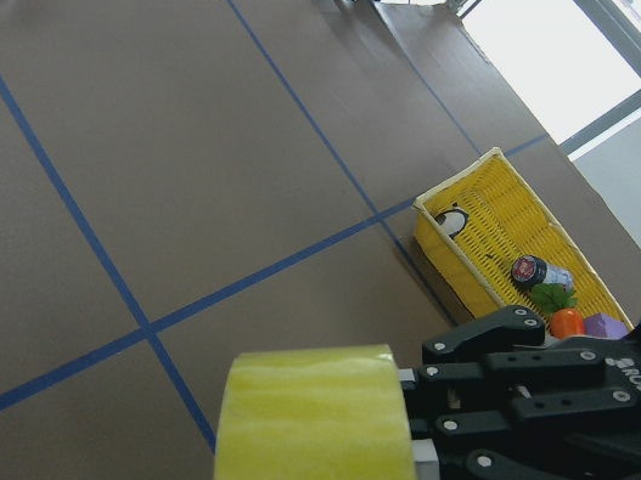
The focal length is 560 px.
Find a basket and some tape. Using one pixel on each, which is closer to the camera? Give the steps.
Basket: pixel (510, 225), depth ≈ 90.4 cm
Tape: pixel (315, 441), depth ≈ 17.1 cm
Comparison: 17.1 < 90.4
Answer: tape
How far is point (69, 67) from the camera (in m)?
0.582
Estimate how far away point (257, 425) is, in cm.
17.6
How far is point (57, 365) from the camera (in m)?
0.420
